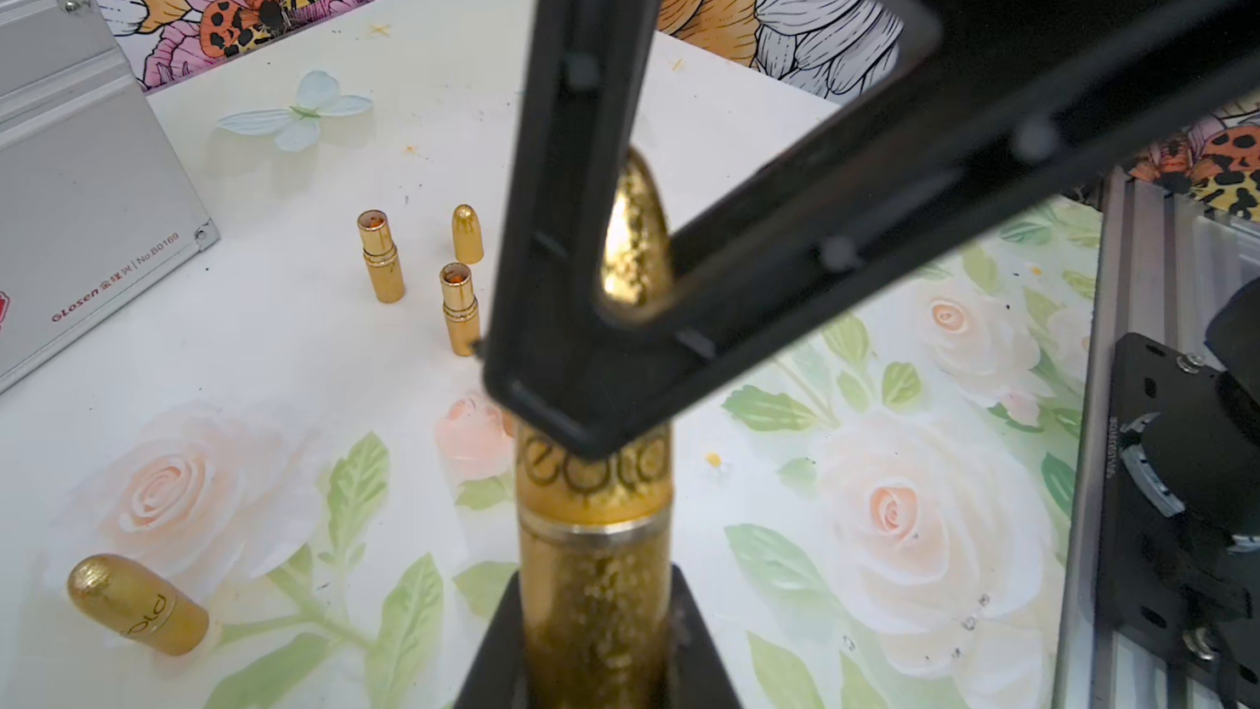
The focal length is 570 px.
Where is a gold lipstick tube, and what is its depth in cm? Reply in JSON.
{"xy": [382, 261], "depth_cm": 34.7}
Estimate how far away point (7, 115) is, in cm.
26.7
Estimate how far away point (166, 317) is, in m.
0.351
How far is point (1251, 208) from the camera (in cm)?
48.5
